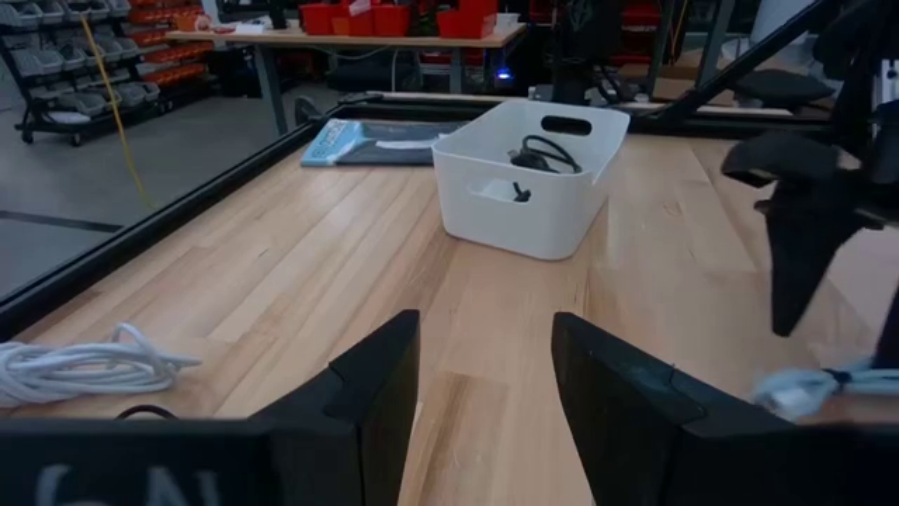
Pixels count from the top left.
* **the white bin near 538,226 distance along gripper axis:** 0.26 metres.
* **L/R offset to the white bin near 538,226:** Right: 0.06 metres.
